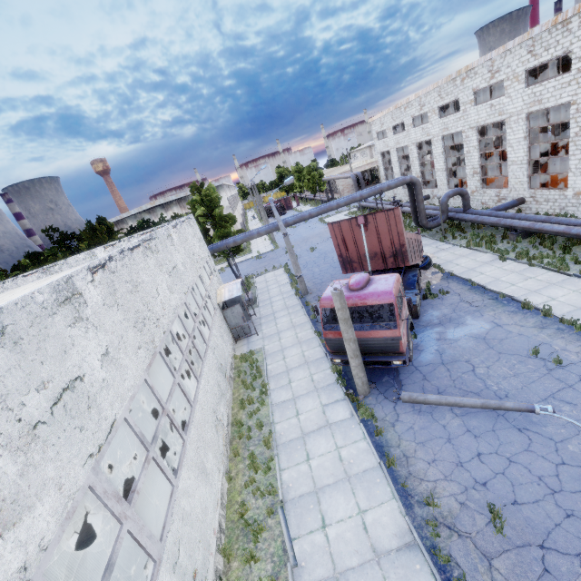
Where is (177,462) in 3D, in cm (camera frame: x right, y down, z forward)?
(-287, 437, 739)

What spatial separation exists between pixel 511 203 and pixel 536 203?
1.46 metres

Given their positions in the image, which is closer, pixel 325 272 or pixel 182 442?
pixel 182 442

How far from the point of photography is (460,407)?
9.29m

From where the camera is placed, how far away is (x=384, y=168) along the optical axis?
136ft

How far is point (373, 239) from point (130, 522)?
11724 millimetres

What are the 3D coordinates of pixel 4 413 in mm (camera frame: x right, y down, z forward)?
(-3664, 1579, 3729)

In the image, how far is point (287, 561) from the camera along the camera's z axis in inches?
282

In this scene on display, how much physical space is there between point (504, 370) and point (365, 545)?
7.26 metres

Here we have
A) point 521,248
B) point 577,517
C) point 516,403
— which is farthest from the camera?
point 521,248

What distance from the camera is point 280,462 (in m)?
9.67

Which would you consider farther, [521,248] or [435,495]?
[521,248]

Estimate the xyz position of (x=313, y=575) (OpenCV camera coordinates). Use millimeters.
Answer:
(538, 6617, 6754)

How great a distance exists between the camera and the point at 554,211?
20.1 metres

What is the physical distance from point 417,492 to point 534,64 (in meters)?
24.9

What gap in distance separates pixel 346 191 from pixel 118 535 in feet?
207

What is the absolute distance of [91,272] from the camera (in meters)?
6.53

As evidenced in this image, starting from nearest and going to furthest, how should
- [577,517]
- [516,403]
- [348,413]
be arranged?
[577,517], [516,403], [348,413]

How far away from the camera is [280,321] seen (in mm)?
19000

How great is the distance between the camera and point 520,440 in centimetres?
793

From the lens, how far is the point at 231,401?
13258 millimetres

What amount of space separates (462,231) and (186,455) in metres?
23.5
